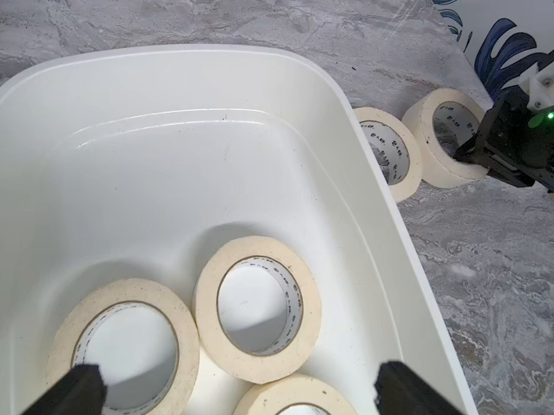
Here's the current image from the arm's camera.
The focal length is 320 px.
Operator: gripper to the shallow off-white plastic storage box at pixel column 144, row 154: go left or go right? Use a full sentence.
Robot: Horizontally, the shallow off-white plastic storage box at pixel column 144, row 154 is offset from the gripper to the left.
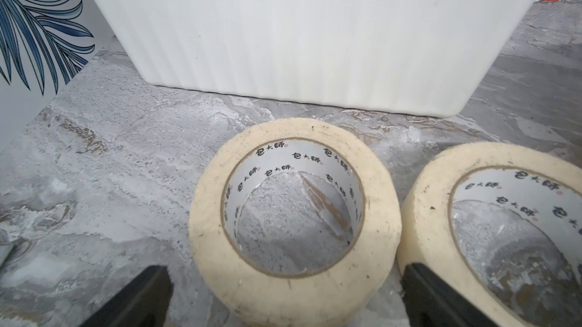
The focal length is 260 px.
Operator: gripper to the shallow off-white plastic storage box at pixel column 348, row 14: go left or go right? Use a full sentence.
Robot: Horizontally, the shallow off-white plastic storage box at pixel column 348, row 14 is offset from the gripper to the right.
